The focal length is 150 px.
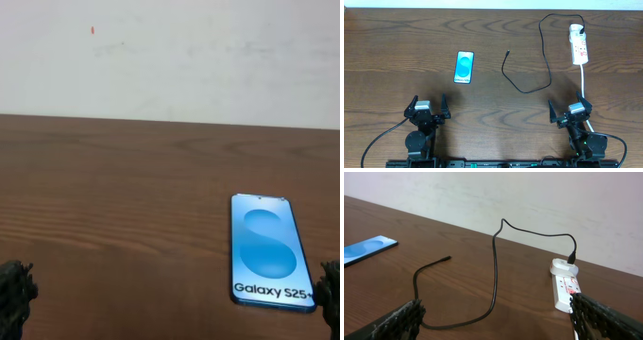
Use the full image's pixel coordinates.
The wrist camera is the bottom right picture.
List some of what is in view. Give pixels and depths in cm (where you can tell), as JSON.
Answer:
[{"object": "socket", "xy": [564, 285], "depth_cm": 38.1}, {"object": "cable", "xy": [495, 272]}]

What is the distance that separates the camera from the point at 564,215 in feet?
1.779

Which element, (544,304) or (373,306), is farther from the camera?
(544,304)

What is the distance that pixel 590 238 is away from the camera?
1.820ft

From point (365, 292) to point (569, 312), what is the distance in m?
0.423

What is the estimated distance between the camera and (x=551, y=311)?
0.333 meters

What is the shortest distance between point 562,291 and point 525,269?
0.128 metres

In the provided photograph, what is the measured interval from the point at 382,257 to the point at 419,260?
0.296 ft

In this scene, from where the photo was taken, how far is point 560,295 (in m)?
0.348

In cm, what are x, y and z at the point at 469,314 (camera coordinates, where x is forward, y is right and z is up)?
(28.9, -4.4, -11.5)

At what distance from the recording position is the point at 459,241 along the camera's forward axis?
0.541 meters

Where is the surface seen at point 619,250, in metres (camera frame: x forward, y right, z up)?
(0.549, 0.466, 0.017)

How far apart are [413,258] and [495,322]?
276 mm

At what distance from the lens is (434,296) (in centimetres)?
31.4

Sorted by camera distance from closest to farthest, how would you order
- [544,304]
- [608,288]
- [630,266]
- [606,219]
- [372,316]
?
[372,316] < [544,304] < [608,288] < [606,219] < [630,266]

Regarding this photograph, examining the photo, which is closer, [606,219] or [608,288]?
[608,288]

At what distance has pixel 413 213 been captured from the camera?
27.46 inches

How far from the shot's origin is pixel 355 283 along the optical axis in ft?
0.998
